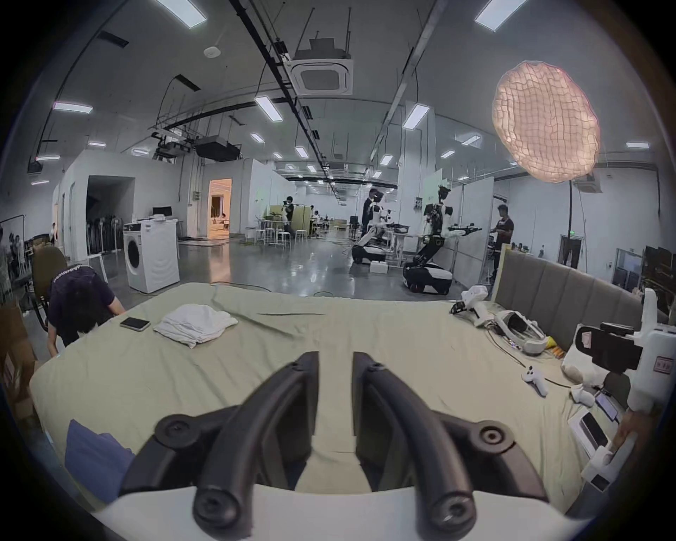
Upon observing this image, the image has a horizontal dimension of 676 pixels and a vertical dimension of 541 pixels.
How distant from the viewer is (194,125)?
428.6 centimetres

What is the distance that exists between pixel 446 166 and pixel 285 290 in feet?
22.43

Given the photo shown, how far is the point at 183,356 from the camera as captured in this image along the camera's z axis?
43.0cm

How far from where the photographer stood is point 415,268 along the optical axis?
8.542 ft

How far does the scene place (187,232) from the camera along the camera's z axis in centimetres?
557.7

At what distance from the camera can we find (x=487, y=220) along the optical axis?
7.334ft

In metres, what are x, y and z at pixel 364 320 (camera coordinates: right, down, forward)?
(0.105, 0.203, 0.794)

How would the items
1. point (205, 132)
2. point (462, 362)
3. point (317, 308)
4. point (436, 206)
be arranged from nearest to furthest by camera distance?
point (462, 362) → point (317, 308) → point (436, 206) → point (205, 132)

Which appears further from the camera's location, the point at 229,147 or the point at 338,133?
the point at 338,133

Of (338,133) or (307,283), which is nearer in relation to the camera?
(307,283)

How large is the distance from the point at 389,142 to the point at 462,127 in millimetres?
2697

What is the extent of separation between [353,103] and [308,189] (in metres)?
3.40

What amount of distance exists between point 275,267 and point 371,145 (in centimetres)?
587.4

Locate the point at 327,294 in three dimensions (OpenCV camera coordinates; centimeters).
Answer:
(-12.6, 28.8, 239.0)

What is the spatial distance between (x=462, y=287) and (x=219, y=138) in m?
7.34

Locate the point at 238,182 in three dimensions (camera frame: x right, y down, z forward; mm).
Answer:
(-3495, -3098, 5992)

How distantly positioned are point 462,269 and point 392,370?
3.20 m

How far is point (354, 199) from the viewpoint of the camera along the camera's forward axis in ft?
22.38

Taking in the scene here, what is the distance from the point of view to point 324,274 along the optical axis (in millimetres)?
3231

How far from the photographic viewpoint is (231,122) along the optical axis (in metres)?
4.76

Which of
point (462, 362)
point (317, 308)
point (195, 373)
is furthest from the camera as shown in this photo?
point (317, 308)

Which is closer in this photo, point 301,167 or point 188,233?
point 188,233

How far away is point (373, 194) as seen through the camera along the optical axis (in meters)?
3.98
